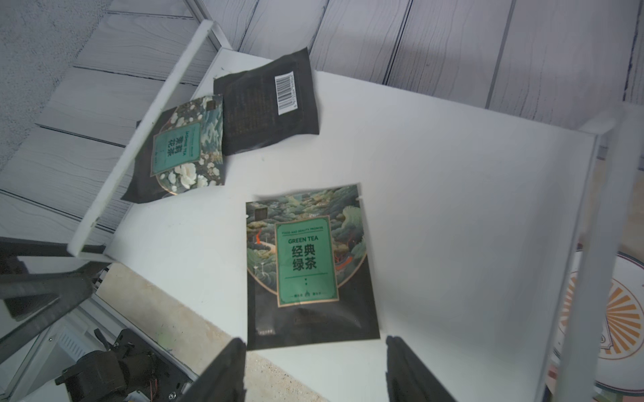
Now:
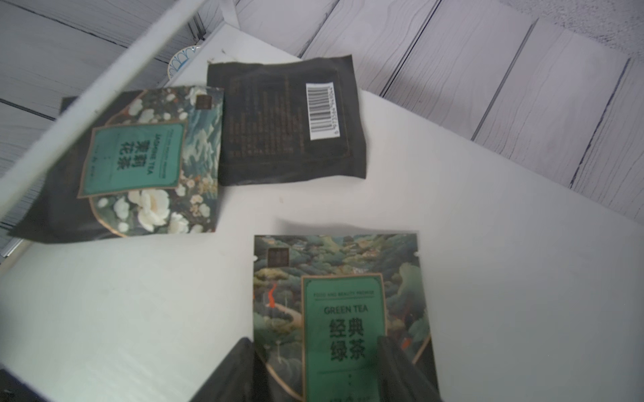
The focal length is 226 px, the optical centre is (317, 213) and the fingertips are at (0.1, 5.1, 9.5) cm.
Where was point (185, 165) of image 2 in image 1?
[203, 147]
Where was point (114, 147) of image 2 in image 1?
[165, 144]
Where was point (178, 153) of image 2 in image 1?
[199, 140]
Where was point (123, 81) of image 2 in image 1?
[164, 103]
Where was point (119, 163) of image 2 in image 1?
[168, 153]
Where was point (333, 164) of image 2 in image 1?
[293, 128]
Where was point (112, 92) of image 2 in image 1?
[159, 110]
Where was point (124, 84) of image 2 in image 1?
[164, 104]
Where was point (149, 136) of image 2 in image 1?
[182, 133]
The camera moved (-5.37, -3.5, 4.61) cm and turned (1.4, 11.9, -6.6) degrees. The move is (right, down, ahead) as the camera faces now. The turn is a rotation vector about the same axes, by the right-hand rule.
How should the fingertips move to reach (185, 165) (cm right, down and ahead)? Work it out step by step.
In image 1: (203, 147)
Lens distortion: small, but non-square pixels can throw off triangulation
Estimated depth ≈ 11.1 cm
Right of the camera ≈ -6.5 cm
Down from the camera ≈ -2.2 cm
Offset = (right, down, depth) - fingertips = (-6.5, -2.2, 11.1) - (0.1, 5.1, 9.5) = (-6.6, -7.3, 1.6) cm
Between the fingers? no
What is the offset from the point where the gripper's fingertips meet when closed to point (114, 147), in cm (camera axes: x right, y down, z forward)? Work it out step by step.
In image 1: (165, 144)
Lens distortion: small
With the camera's turn undone = (165, 144) rotated by (-1.4, -11.9, 6.6) degrees = (98, 115)
Disparity in y = 115 - 147 = -32 px
Pixels from centre = 115 - 213 = -98 px
Depth = (focal length · move down - pixels from centre · move ahead) / disparity = (226 · (-3.5) - (-98) · 4.61) / (-32) = (-791 - (-451.78)) / (-32) = -339.22 / (-32) = 10.6 cm
Right of the camera ≈ -9.6 cm
Down from the camera ≈ -2.9 cm
Offset = (right, down, depth) - fingertips = (-9.6, -2.9, 10.6) - (0.1, 5.1, 9.5) = (-9.7, -8.0, 1.1) cm
Between the fingers? no
